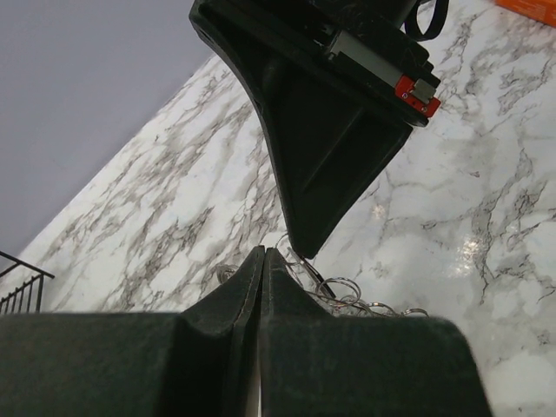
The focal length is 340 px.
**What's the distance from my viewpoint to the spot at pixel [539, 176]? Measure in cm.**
29 centimeters

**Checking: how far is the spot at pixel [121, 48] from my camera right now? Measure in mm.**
615 millimeters

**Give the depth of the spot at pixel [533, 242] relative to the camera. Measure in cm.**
26 centimeters

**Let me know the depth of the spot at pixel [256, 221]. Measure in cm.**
40 centimeters

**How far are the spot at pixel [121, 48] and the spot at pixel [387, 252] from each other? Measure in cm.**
60 centimeters

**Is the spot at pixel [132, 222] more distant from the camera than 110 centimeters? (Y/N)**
N

